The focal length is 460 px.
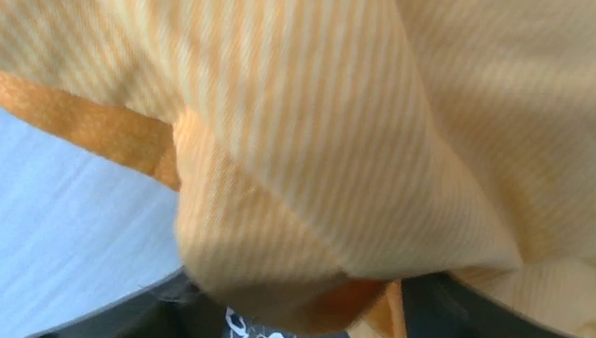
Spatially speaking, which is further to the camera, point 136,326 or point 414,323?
point 414,323

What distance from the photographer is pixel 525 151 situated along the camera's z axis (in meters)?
0.134

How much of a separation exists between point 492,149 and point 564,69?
30mm

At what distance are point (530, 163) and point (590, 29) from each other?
0.041 meters

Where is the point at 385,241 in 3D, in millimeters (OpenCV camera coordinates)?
(20, 16, 101)

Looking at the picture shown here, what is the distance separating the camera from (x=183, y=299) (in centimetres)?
10.4

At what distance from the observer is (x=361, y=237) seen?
9.9 centimetres

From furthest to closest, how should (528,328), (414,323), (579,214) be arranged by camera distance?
(579,214) → (414,323) → (528,328)

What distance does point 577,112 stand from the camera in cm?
12.9

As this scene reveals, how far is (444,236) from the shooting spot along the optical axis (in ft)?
0.345

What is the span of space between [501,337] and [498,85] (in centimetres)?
8.4

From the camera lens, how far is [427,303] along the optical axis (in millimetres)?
100

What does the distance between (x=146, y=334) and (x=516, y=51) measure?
0.391 feet

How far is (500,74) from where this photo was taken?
13.0 cm

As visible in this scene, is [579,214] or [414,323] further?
[579,214]

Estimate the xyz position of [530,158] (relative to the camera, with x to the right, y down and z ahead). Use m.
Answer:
(0.071, -0.003, 0.135)

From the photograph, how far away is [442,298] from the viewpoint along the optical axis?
0.094 m

